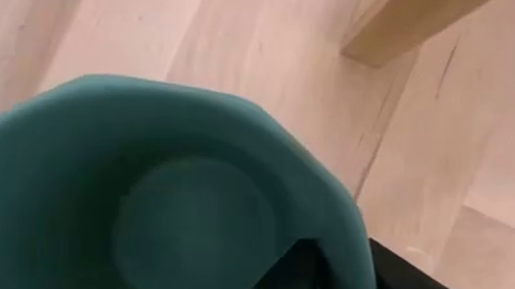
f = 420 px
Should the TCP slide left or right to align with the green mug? left
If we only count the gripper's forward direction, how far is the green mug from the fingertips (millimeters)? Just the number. 37
